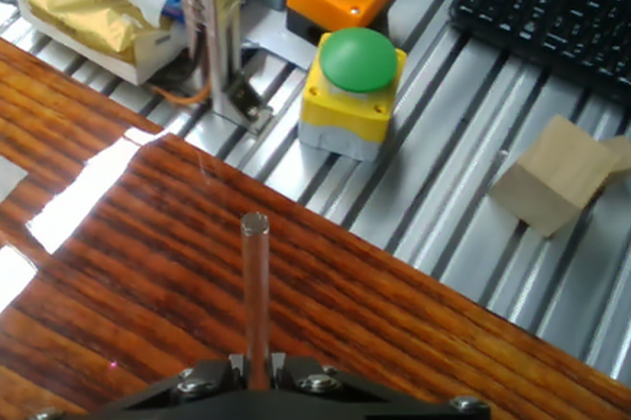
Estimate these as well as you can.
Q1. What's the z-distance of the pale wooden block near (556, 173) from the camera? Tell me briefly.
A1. 49.2 centimetres.

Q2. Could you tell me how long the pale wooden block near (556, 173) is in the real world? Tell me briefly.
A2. About 8.0 centimetres, I think.

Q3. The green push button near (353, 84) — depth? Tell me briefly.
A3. Somewhere near 48.9 centimetres.

